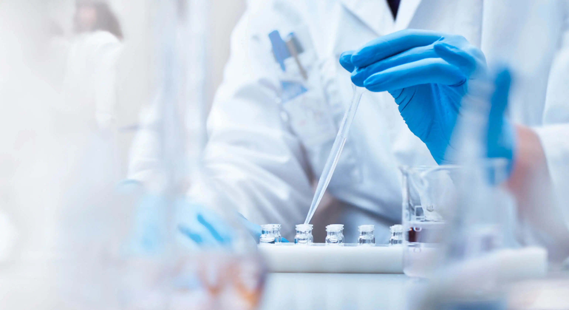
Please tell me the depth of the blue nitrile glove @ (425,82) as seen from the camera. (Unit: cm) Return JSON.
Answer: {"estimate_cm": 64.0}
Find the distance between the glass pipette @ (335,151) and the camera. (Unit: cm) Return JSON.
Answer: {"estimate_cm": 67.3}
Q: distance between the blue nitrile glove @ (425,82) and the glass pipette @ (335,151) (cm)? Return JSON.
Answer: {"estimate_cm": 11.8}
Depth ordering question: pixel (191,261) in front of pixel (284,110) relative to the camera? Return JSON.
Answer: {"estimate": true}
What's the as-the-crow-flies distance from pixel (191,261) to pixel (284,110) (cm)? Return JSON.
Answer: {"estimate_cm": 65.5}
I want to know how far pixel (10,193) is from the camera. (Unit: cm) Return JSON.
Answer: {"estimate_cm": 39.0}
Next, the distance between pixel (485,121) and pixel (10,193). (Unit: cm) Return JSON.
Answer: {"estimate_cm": 28.7}
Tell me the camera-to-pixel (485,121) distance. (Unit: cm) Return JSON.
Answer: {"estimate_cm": 33.2}
